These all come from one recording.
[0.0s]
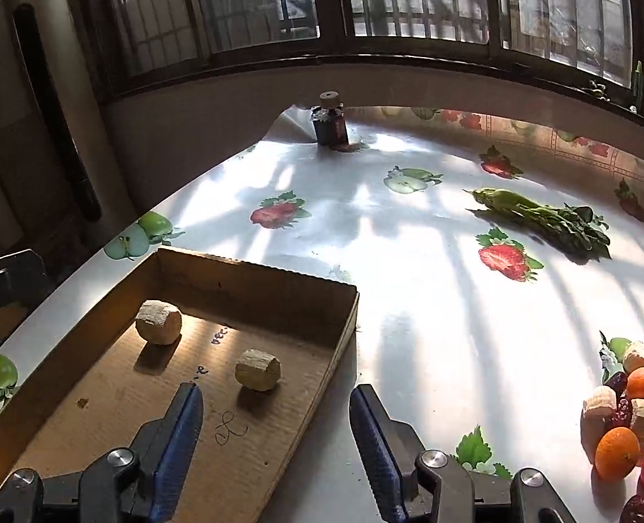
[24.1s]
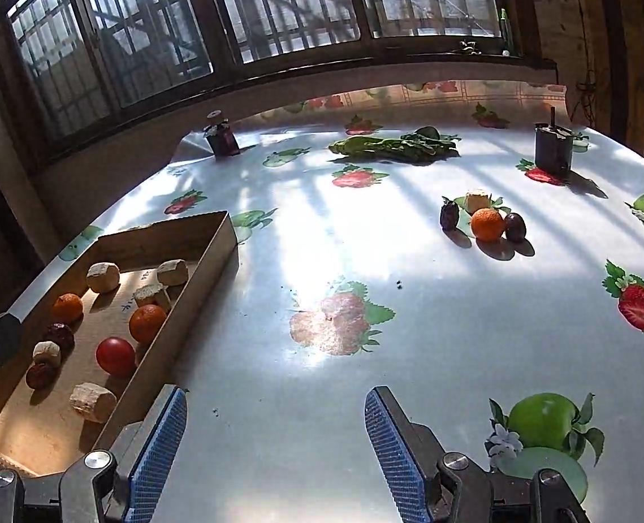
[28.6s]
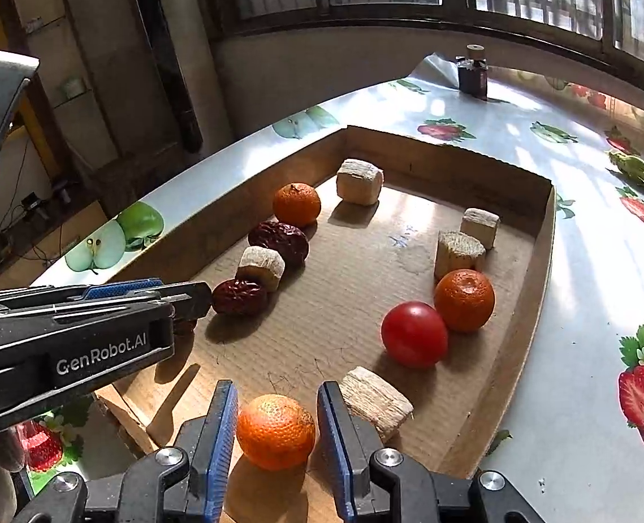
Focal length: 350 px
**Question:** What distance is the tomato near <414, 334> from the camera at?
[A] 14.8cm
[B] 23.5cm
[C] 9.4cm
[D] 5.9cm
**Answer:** A

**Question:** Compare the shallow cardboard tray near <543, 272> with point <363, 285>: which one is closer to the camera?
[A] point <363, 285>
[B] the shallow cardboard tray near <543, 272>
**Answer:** B

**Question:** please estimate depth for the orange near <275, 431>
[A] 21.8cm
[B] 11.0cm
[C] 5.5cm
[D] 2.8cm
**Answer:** B

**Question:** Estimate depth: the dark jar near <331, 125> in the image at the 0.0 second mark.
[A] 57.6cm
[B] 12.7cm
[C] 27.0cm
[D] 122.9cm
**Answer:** A

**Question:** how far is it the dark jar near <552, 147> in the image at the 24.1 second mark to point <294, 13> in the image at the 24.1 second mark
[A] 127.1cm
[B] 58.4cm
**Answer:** A

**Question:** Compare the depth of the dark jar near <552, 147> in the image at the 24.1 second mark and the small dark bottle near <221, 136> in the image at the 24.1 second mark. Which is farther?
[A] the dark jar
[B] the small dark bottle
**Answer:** B

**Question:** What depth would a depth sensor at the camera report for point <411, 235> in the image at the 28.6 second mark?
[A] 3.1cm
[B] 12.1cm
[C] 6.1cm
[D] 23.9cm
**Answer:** D

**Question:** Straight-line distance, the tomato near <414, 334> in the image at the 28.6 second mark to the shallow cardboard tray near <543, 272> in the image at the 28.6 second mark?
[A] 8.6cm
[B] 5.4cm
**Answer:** A

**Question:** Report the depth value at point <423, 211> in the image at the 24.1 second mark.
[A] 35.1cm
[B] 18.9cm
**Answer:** A

